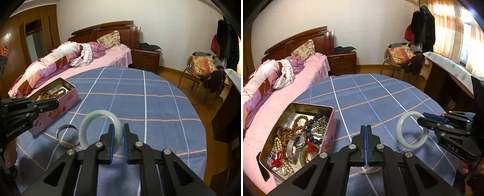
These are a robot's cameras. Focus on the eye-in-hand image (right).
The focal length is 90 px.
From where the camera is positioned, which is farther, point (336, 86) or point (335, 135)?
point (336, 86)

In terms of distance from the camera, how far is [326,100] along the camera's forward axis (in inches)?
11.39

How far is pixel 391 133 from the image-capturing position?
0.210m

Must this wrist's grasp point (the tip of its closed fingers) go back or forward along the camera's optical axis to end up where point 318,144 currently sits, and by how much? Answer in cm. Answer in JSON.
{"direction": "forward", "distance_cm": 4.3}

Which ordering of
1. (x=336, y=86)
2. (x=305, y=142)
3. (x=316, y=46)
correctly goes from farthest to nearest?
(x=316, y=46) → (x=336, y=86) → (x=305, y=142)

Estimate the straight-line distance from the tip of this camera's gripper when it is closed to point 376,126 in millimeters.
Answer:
102

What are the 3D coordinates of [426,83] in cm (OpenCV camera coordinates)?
(90.7, -29.2, 111.4)

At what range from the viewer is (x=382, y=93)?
1.064ft

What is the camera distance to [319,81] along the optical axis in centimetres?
95.7

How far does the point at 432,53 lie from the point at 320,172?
1.373m

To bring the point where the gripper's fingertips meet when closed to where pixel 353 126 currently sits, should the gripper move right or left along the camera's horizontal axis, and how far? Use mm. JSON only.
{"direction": "left", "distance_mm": 28}

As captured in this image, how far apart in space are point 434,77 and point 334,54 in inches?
64.53

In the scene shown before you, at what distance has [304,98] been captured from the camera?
28.8 centimetres

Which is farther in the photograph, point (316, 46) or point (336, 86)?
point (316, 46)

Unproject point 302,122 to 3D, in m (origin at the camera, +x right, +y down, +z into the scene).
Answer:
(-0.172, 0.052, 0.213)

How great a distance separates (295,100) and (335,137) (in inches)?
8.96

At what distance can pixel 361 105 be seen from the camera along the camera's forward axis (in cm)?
28.1

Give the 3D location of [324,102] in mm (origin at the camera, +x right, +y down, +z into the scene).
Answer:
(-130, -4, 281)

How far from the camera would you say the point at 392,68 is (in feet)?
6.531

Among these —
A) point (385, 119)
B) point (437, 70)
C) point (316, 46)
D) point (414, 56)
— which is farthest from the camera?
point (316, 46)

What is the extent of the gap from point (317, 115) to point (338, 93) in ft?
0.373

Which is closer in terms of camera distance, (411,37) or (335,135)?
(335,135)

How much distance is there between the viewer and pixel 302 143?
154 millimetres

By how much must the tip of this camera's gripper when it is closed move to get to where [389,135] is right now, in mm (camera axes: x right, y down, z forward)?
(59, 40, 76)

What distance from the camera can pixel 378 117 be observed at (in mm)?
250

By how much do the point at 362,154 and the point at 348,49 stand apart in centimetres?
186.9

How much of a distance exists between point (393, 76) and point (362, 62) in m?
0.788
